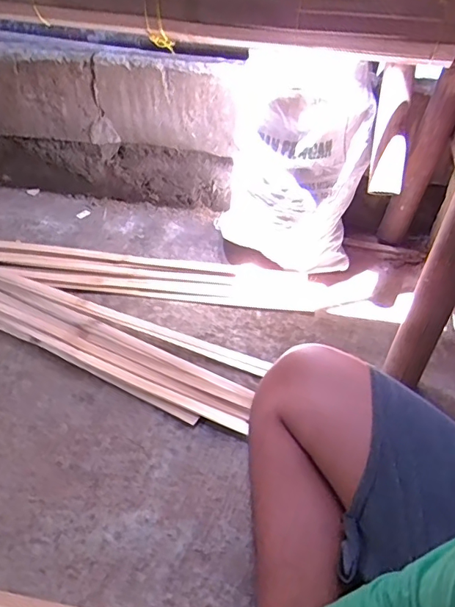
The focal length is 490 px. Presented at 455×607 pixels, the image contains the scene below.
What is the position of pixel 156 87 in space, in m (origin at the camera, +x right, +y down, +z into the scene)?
(-0.148, -0.451, 1.020)

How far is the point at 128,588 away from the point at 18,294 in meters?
0.59

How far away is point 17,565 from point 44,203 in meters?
0.85

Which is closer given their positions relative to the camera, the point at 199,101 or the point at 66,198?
the point at 199,101

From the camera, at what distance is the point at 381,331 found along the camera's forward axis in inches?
37.18

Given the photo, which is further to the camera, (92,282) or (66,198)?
(66,198)

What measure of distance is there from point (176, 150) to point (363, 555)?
36.05 inches

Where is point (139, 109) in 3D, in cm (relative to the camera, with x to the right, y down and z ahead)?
(-19.3, -42.3, 106.1)

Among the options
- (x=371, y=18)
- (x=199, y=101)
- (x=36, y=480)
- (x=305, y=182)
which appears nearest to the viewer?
(x=371, y=18)

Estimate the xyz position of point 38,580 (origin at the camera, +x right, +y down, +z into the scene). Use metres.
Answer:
(-0.239, 0.350, 0.616)

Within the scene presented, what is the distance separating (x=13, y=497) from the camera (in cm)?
69.6

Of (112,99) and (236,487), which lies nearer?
(236,487)

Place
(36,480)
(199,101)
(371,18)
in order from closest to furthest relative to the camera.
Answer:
(371,18), (36,480), (199,101)

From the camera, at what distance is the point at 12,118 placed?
113.1 cm

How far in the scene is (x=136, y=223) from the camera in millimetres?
1179

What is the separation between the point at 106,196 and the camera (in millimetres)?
1228

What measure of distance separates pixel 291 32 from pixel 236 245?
0.50 m

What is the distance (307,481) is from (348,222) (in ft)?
2.48

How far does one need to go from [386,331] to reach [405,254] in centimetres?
29.4

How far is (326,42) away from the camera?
67.3cm

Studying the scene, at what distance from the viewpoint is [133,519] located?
67.6cm

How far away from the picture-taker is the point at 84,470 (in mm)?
726

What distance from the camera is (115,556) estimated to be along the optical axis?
0.64 m
